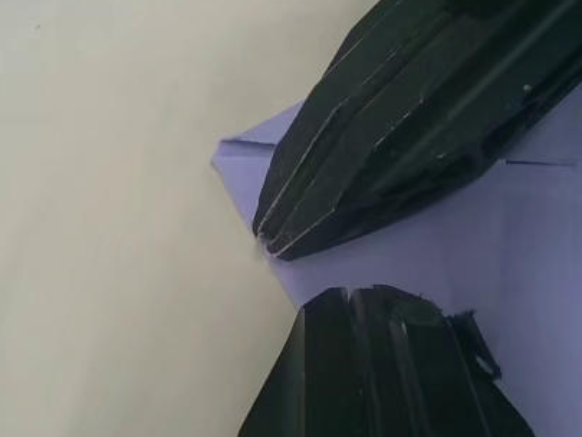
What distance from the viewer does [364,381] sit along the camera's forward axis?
6.4 centimetres

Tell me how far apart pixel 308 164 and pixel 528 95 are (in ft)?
0.107

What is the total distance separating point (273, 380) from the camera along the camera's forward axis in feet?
0.230

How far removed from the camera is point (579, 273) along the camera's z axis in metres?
0.090

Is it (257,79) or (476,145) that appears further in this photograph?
(257,79)

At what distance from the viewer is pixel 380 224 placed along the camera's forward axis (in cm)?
9.3

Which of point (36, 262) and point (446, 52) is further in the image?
point (36, 262)

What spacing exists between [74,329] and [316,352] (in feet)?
0.178

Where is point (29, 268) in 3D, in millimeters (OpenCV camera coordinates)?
(-50, 10, 110)

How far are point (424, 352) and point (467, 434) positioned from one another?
0.038ft

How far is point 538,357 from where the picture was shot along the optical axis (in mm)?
86

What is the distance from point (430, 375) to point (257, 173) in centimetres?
5.9

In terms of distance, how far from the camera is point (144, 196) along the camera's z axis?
0.376 feet

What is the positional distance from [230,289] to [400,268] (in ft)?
0.099

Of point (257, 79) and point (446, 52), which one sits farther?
point (257, 79)

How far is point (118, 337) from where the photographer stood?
10.0cm

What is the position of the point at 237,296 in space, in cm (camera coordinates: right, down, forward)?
(-0.9, 1.4, 10.0)

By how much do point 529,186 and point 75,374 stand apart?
0.085 metres

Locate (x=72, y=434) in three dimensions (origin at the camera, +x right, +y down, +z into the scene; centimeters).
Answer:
(-3.6, 3.5, 9.2)

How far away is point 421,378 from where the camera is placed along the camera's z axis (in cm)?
6.3

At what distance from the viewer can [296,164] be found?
0.089 meters
